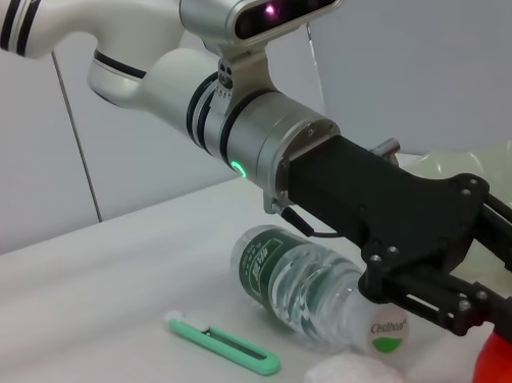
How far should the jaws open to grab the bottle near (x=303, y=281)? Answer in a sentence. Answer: The width across the bottle near (x=303, y=281) works out to 2.3 inches.
